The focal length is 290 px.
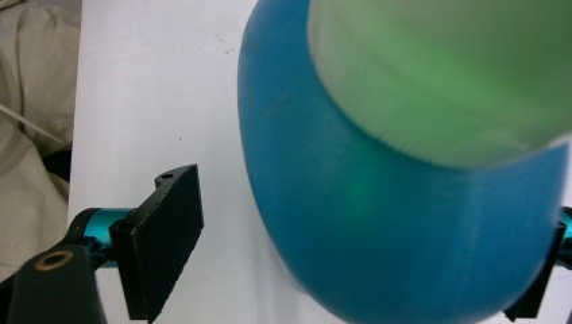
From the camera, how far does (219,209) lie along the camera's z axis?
203mm

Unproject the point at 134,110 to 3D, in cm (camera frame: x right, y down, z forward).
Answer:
(-11.7, -4.0, 22.6)

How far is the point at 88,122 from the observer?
0.222m

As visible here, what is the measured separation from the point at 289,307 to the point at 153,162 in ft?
0.450

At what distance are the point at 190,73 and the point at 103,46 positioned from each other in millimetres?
81

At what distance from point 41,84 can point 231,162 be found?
33.1 centimetres

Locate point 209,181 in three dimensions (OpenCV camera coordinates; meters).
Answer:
(-0.054, 0.014, 0.210)

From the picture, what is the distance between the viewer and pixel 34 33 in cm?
37.2

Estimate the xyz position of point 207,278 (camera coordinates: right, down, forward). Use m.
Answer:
(-0.051, 0.076, 0.189)

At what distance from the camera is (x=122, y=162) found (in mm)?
212

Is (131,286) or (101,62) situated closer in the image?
(131,286)

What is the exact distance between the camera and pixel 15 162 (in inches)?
13.74

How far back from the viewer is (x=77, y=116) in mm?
223

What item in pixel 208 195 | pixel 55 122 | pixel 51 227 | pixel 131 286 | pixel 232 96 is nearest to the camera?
pixel 131 286

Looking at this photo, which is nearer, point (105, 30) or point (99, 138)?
point (99, 138)

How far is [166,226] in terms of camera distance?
7.7cm

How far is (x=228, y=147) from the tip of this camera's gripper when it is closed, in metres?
0.119

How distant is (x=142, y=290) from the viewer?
0.213 feet

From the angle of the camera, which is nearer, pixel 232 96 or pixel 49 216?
pixel 232 96

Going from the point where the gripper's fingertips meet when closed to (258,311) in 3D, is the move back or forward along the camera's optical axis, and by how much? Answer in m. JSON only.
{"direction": "forward", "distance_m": 0.072}

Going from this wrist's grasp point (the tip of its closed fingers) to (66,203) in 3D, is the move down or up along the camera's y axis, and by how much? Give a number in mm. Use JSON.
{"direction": "down", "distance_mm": 39}

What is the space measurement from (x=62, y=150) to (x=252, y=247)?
1.314ft

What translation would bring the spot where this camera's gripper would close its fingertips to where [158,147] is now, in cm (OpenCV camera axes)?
(-10.3, -1.7, 10.4)

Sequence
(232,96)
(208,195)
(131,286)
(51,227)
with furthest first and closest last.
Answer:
(51,227) > (232,96) > (208,195) > (131,286)

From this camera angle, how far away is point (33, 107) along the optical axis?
0.381 meters

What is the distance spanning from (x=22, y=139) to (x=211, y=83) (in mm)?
304

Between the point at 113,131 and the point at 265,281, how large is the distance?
0.513ft
